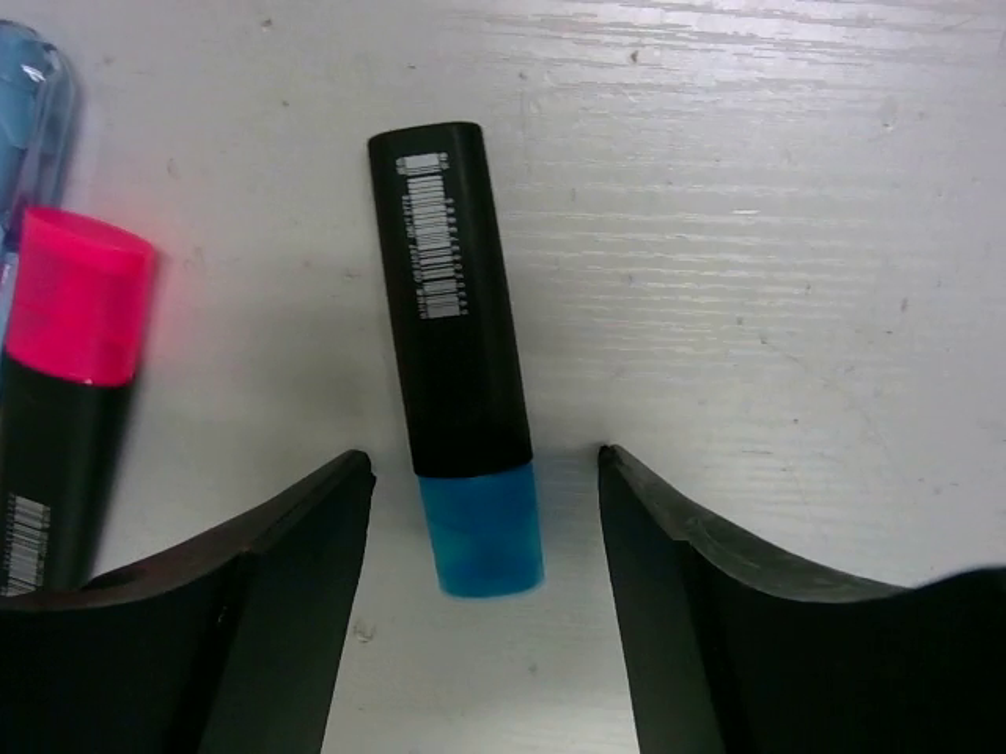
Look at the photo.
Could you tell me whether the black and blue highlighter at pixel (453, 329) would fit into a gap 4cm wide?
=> yes
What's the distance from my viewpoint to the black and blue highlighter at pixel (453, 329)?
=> The estimated depth of the black and blue highlighter at pixel (453, 329) from the camera is 13.2cm.
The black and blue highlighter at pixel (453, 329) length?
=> At its longest, the black and blue highlighter at pixel (453, 329) measures roughly 10.5cm.
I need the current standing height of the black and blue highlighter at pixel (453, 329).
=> The black and blue highlighter at pixel (453, 329) rises 1.6cm from the tabletop.
